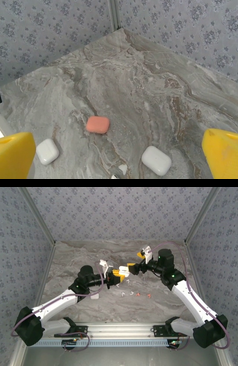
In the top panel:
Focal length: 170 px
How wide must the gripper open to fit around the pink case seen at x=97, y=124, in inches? Around 1.6in, I'd say.
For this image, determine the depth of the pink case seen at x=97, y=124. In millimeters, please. The pink case seen at x=97, y=124 sits about 443mm away.
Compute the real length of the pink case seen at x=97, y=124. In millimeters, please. Somewhere around 61mm.
